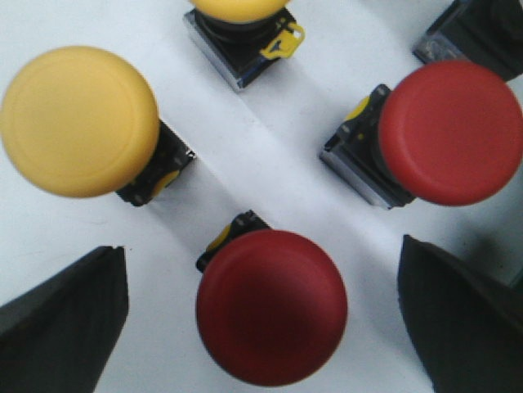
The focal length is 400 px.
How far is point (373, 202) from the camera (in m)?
0.17
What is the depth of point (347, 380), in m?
0.17
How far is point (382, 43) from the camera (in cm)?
18.1
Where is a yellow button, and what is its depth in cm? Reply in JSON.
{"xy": [80, 123], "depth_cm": 9.8}
